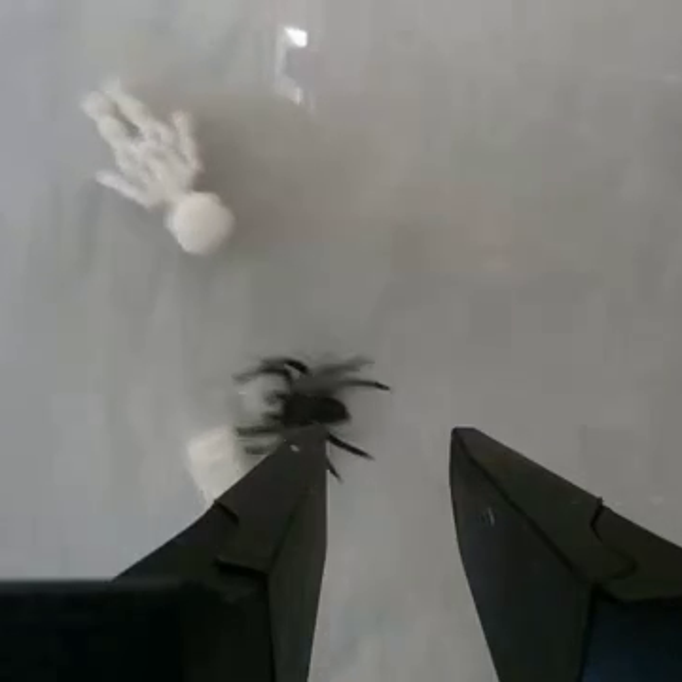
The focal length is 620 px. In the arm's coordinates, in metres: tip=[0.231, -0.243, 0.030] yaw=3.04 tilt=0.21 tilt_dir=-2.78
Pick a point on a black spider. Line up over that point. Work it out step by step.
Black spider: pixel (311, 406)
Spot straight below the gripper: (349, 391)
Error right in the image ≈ -0.009 m
Error up in the image ≈ -0.003 m
Image right, in the arm's axes = (cos(yaw), sin(yaw)) = (cos(3.04), sin(3.04)) = (-0.995, 0.101)
Image up, in the arm's axes = (-sin(yaw), cos(yaw)) = (-0.101, -0.995)
Move = error right × image right + error up × image up = -0.009 × (-0.995, 0.101) + (-0.003) × (-0.101, -0.995) = (0.009, 0.002) m
Target = tip + move = (0.231, -0.243) + (0.009, 0.002) = (0.240, -0.241) m
Length of the move = √(0.009² + 0.002²) = 0.009 m
Lined up to begin with (within 0.02 m)? 0.009 < 0.02, so yes
